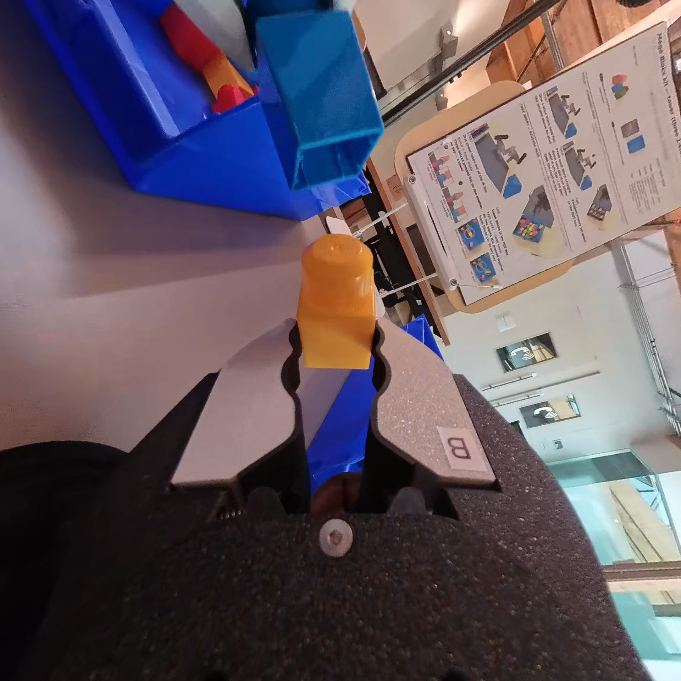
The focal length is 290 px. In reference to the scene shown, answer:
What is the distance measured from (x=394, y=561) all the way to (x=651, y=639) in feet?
23.251

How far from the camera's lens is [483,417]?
0.258 feet

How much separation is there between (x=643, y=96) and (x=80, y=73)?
0.753m

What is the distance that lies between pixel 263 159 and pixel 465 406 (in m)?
0.198

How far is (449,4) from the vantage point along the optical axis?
3503 millimetres

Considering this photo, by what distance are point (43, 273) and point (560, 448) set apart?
251.09 inches

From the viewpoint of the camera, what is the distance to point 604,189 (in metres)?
0.489

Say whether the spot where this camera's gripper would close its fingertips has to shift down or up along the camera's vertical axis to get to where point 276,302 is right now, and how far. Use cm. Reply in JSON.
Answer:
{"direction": "up", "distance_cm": 2.7}

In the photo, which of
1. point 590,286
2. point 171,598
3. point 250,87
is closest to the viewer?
point 171,598

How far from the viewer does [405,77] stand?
4.496 metres

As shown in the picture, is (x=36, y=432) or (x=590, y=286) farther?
(x=590, y=286)

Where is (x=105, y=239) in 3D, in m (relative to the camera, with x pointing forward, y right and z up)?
(0.147, -0.121, 0.052)

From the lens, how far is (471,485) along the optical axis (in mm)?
63

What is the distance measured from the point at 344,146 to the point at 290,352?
85mm

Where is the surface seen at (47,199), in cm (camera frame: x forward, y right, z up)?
(13.0, -13.3, 6.4)

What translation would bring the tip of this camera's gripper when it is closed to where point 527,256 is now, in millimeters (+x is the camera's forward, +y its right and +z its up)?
(369, 337, 141)

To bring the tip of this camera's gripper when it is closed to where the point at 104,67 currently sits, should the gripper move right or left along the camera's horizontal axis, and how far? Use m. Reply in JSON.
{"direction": "left", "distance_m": 0.110}

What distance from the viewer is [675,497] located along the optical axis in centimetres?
395.5

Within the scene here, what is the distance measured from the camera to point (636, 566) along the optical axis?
124.45 inches

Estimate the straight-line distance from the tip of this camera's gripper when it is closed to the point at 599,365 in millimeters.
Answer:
5677

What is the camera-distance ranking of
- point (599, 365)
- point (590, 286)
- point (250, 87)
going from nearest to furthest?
point (250, 87) → point (590, 286) → point (599, 365)

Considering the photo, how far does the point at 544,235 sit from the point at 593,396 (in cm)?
542.4

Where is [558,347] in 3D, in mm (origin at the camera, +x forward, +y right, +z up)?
(4357, 3324, -111)

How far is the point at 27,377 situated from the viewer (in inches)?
4.06

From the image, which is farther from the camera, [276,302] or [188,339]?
[276,302]

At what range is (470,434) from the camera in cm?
7.4
